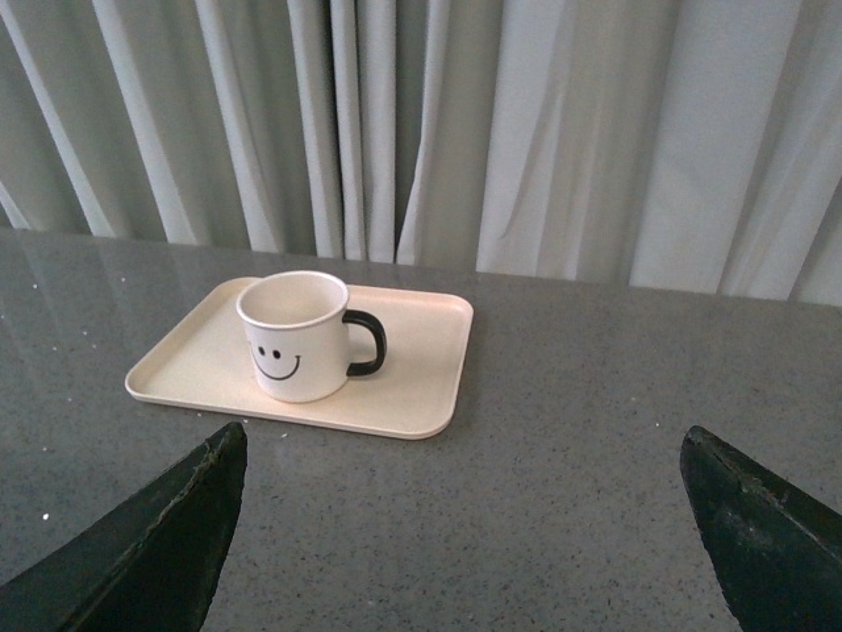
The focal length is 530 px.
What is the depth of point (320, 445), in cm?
41.8
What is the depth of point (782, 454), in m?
0.41
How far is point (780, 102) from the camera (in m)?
0.49
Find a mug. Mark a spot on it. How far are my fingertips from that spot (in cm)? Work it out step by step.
Where the fingertips would meet: pixel (462, 440), depth ≈ 10.0 cm
Mug: pixel (317, 354), depth ≈ 42.7 cm
Ahead = object depth − fingertip depth = 42.7 − 10.0 = 32.7 cm
Right of the fingertips ≈ -9.2 cm
Down from the fingertips ≈ 0.4 cm
Distance = √(ahead² + right² + down²) = √(32.7² + (-9.2)² + 0.4²) = 34.0 cm
